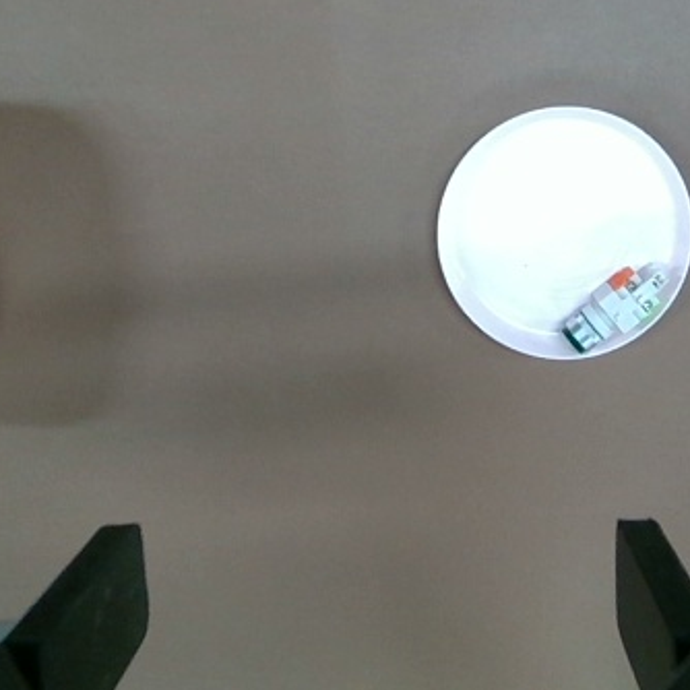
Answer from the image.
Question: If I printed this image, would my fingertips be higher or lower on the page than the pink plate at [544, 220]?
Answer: Lower

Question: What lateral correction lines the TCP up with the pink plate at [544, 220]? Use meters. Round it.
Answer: Right: 0.10 m

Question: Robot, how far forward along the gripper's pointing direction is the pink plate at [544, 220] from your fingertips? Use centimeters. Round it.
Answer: About 43 cm

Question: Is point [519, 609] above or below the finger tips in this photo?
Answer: Below

